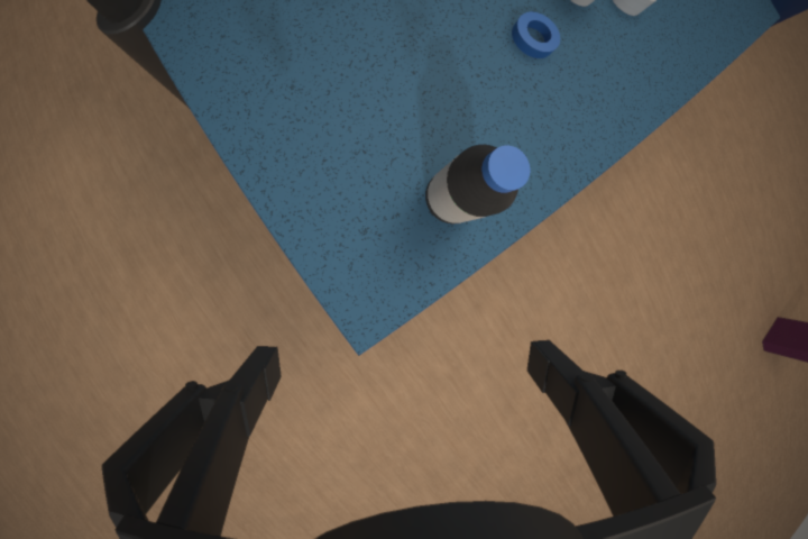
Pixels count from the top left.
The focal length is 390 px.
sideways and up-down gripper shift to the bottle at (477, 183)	right: 0.057m, up: 0.071m
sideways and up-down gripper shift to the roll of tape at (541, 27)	right: 0.182m, up: 0.267m
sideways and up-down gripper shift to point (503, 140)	right: 0.122m, up: 0.117m
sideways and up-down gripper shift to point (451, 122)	right: 0.064m, up: 0.133m
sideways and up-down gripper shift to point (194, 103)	left: 0.212m, up: 0.163m
